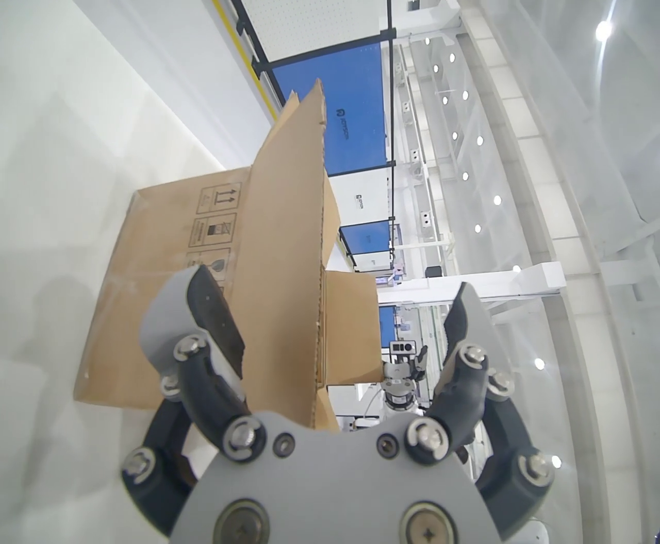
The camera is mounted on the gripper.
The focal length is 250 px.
If I drew a straight line from the spot at pixel column 86, row 308 to the spot at pixel column 263, row 492, how long would it be?
(A) 0.175 m
(B) 0.297 m
(C) 0.103 m
B
Tell me how far into the scene the spot at pixel column 157, row 61 sits, measured from the camera.
(A) 0.642 m
(B) 1.653 m
(C) 1.030 m
(D) 2.652 m
C
How much extra distance from the camera does the spot at pixel column 111, row 389 have compared with the spot at pixel column 263, row 492?
(A) 0.378 m
(B) 0.245 m
(C) 0.159 m
(D) 0.103 m
C
Does the spot at pixel column 530, row 353 lie farther from the camera than the spot at pixel column 358, row 109?
(A) No
(B) Yes
B
Which of the spot at pixel column 268, row 230 and the spot at pixel column 86, row 308 is the camera farther from?
(A) the spot at pixel column 86, row 308
(B) the spot at pixel column 268, row 230
A
I need the actual distance from the spot at pixel column 530, row 353 to the spot at pixel column 157, row 61, not the on-screen one.
(A) 13.103 m
(B) 6.483 m
(C) 53.526 m
(D) 26.483 m
B
How far is the spot at pixel column 111, row 389 located from the spot at pixel column 268, row 230?
(A) 0.067 m
(B) 0.098 m
(C) 0.207 m
(D) 0.142 m
C
